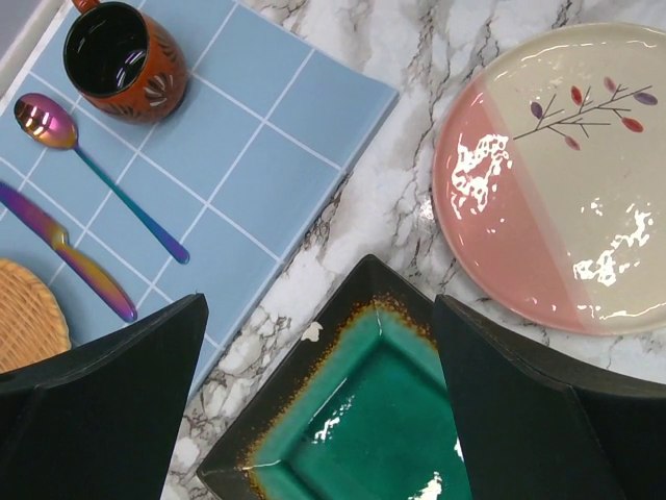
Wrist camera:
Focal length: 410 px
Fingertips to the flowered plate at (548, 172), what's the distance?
214 millimeters
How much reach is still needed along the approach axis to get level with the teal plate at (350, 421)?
13 millimeters
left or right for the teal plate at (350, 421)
Right
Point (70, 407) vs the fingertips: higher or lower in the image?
Lower
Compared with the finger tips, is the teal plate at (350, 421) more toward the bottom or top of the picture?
Bottom
